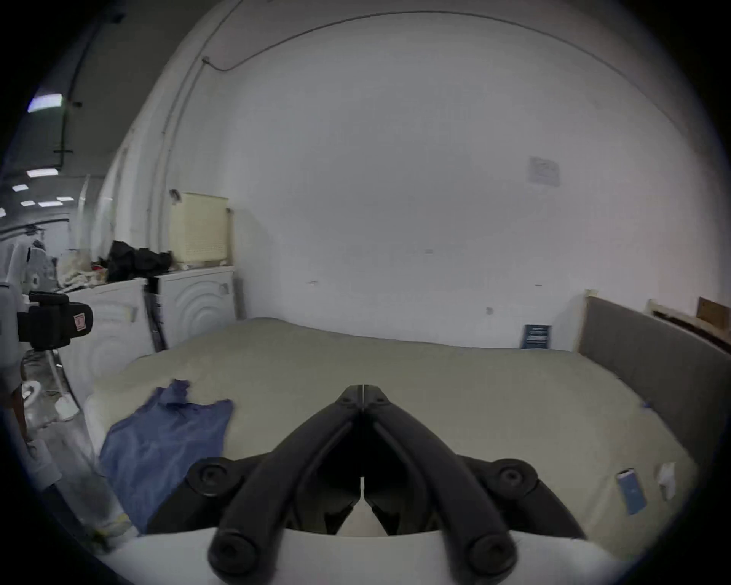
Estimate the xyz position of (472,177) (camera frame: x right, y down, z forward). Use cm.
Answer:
(55.0, -59.3, 92.4)

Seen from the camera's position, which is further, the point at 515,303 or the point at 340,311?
the point at 340,311

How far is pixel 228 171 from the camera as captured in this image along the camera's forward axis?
52.35 inches

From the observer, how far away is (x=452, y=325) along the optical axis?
1069 millimetres

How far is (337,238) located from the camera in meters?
1.18

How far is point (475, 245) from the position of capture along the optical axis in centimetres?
98.1

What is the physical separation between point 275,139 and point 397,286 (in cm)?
130.7

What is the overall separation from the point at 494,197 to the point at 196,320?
176.8cm

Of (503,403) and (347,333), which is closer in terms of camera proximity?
(503,403)

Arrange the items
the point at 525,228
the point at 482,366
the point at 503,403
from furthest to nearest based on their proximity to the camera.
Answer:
the point at 525,228, the point at 482,366, the point at 503,403

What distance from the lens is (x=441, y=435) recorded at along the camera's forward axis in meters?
0.44

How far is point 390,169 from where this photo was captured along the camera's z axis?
3.388 feet

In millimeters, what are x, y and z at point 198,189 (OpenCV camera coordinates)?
(-1544, -960, 1462)

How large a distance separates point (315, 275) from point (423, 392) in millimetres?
891

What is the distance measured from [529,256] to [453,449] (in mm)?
991

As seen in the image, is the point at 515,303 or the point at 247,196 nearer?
the point at 515,303

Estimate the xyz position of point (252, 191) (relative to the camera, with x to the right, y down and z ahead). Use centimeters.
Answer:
(-80.5, -71.9, 129.4)

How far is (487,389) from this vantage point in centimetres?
61.2

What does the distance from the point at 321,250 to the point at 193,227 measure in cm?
87.8

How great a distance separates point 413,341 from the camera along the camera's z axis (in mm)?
1065

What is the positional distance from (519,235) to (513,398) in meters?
0.80

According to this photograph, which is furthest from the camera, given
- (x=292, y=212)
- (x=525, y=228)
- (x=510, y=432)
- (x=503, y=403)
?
(x=292, y=212)

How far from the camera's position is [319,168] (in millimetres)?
1134
